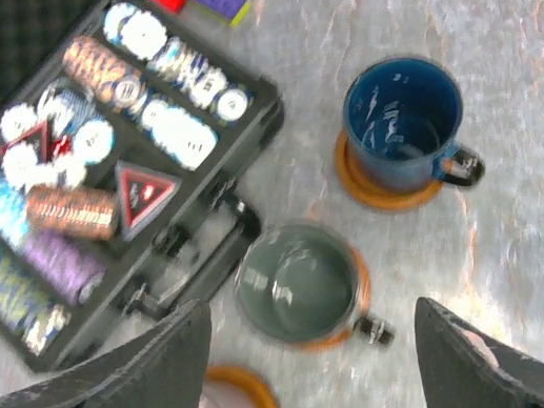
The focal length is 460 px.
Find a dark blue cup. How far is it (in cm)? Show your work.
Location: (403, 106)
Edge pixels: (384, 60), (426, 186)
Apparent size = sqrt((426 - 384)^2 + (186 - 60)^2) = 133 px
Real size: about 10.6 cm
Depth = focal length * real size / apparent size = 460 * 10.6 / 133 = 36.7 cm
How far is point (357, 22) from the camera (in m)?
0.465
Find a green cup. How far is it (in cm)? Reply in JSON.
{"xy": [298, 280], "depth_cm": 41.3}
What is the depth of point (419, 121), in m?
0.400
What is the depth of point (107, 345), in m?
0.436
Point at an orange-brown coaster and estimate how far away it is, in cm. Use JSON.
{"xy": [388, 201], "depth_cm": 41.4}
